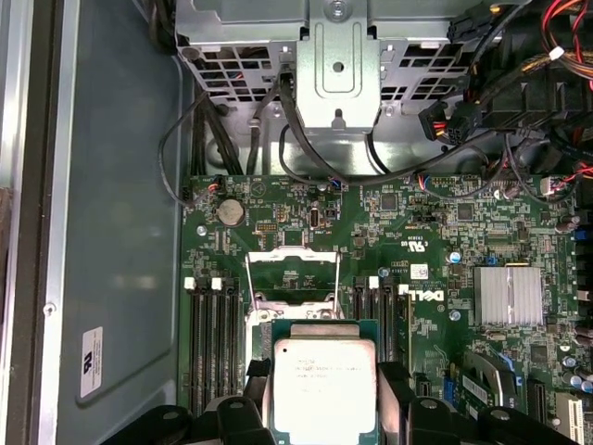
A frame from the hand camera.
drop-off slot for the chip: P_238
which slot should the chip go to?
slot P_238
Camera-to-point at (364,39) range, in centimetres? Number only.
21.0
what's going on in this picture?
a black gripper is holding a processor chip above a green dell motherboard inside a metal computer case.
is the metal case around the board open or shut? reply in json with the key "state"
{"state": "open"}
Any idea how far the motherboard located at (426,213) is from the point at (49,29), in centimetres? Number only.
25.1
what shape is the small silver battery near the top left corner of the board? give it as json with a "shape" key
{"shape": "round"}
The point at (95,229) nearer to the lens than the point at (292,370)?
No.
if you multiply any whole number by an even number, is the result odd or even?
the result is always even.
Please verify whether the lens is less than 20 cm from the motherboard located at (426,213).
No.
